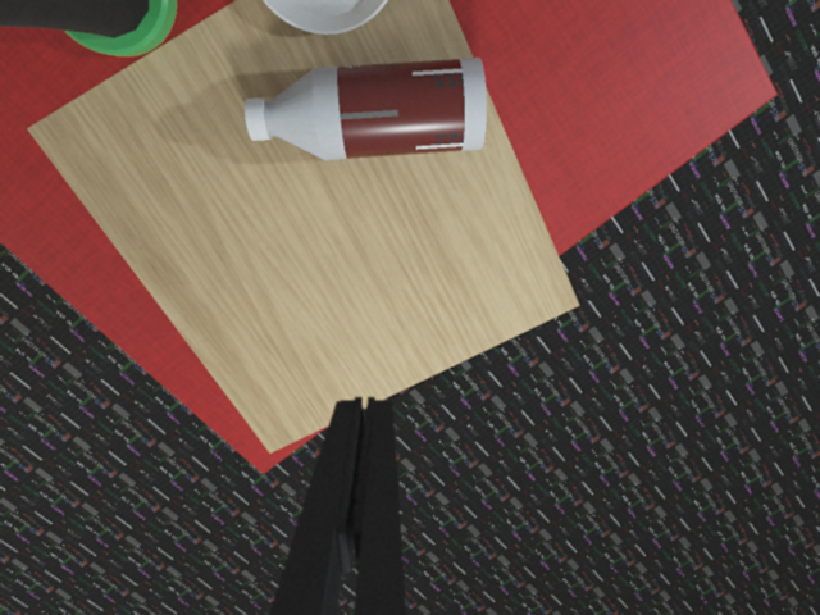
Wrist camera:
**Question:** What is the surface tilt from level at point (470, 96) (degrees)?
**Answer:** 11°

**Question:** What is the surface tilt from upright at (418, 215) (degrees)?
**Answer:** 90°

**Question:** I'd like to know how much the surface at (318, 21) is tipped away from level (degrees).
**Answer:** 48°

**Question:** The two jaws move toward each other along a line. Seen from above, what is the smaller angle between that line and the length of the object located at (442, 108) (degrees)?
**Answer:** 3°

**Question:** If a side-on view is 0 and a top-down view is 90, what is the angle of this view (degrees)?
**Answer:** 69°

